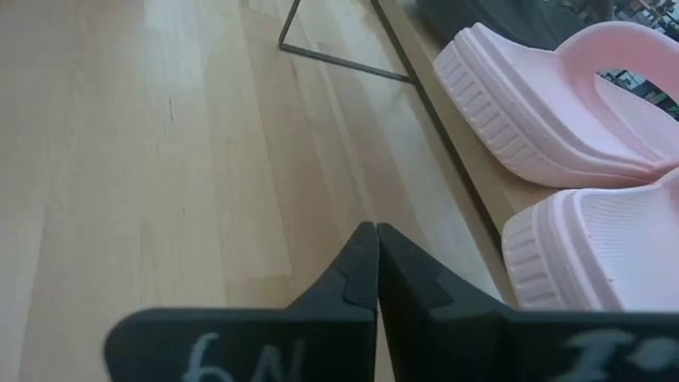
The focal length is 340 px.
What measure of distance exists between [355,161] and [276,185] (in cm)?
9.7

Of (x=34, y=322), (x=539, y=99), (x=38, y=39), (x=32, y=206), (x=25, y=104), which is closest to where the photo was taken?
(x=539, y=99)

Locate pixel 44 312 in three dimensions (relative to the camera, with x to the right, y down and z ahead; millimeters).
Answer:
(-145, 61, 168)

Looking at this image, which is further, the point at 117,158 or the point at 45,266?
the point at 117,158

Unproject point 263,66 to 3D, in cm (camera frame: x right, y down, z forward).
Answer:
(-7.9, -12.9, 36.2)

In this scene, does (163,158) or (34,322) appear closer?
(34,322)

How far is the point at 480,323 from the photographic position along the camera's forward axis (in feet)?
0.14

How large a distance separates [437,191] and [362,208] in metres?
0.11

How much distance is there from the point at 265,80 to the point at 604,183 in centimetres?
29.5

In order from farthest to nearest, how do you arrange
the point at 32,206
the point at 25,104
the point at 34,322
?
1. the point at 25,104
2. the point at 32,206
3. the point at 34,322

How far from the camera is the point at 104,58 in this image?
0.27 metres

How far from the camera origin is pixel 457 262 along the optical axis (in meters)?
0.34

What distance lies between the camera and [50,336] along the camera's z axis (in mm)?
164

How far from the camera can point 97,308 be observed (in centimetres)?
18.0

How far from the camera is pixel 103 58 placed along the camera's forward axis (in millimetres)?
270

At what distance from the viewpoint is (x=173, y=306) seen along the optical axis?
0.20m

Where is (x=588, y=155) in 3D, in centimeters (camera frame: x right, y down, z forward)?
(10.4, -1.4, 14.4)

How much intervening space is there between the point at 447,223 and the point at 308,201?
0.16 meters

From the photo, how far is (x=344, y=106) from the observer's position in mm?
391

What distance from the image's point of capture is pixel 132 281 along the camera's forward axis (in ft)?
0.64

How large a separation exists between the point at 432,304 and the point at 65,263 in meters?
0.20

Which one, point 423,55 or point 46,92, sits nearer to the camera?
point 423,55

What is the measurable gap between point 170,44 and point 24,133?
0.483ft
